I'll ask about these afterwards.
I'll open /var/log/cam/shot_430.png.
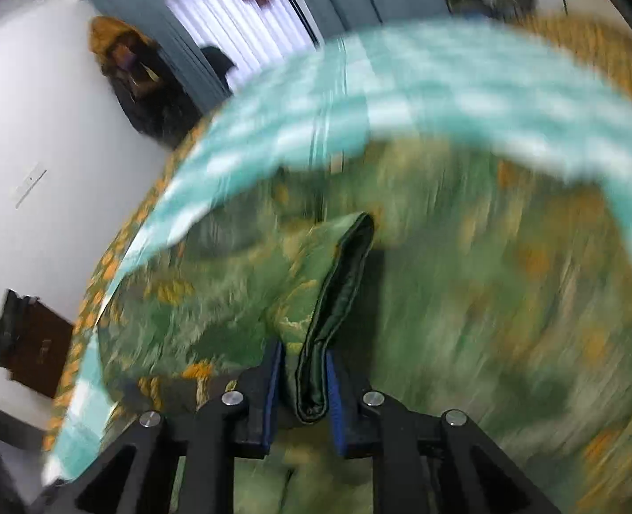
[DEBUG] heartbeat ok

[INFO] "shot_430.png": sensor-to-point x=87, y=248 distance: 1.37 meters
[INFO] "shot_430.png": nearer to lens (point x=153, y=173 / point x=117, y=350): point x=117, y=350
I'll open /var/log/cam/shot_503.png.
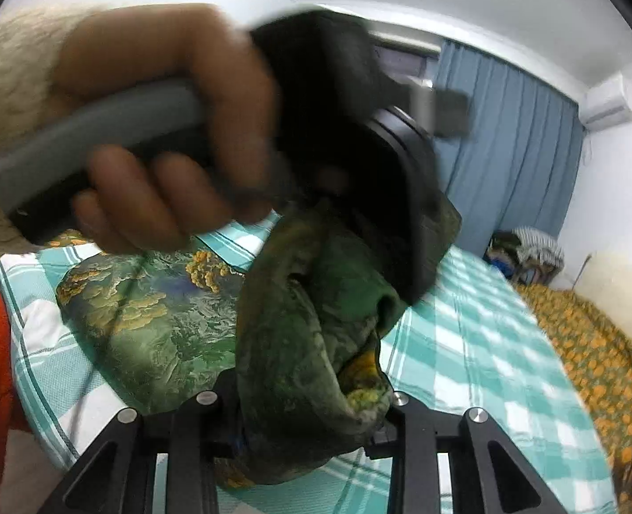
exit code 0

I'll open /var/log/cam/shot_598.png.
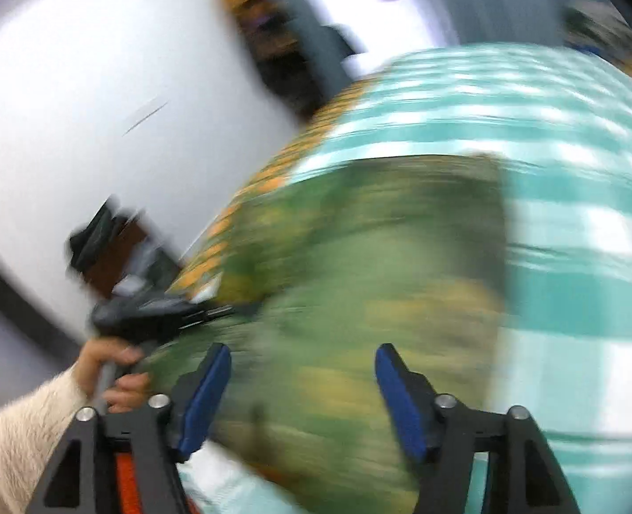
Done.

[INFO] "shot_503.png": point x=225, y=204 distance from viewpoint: 0.09 meters
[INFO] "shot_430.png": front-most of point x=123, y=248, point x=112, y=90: point x=123, y=248
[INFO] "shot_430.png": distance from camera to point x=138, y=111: 1.60 meters
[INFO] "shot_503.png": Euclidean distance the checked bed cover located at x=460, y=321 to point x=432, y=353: 0.24 meters
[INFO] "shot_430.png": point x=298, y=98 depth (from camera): 0.63 meters
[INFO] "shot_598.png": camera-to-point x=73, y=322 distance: 1.03 meters
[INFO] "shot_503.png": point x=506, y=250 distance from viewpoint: 2.00 meters
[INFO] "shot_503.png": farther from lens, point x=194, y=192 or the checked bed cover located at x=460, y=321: the checked bed cover located at x=460, y=321
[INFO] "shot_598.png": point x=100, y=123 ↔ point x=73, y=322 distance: 1.19 meters
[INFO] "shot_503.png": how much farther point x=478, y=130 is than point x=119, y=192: 1.89 meters
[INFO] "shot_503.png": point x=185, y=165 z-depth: 0.07 meters
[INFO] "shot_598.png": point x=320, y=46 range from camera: 1.93 meters
